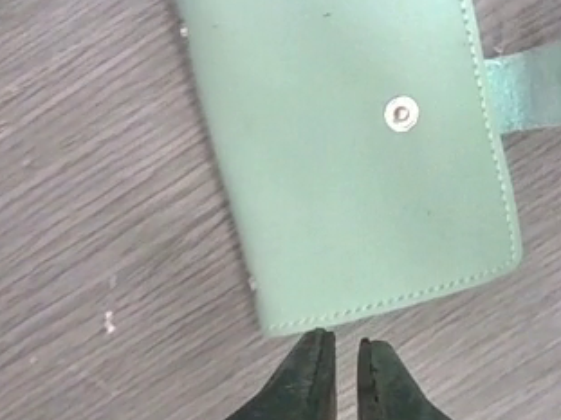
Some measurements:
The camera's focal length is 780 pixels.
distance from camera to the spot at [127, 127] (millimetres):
230
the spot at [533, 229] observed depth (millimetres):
227
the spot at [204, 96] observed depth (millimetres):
220
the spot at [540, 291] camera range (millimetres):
229
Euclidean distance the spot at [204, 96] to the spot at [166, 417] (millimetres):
97
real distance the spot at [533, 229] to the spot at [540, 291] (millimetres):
19
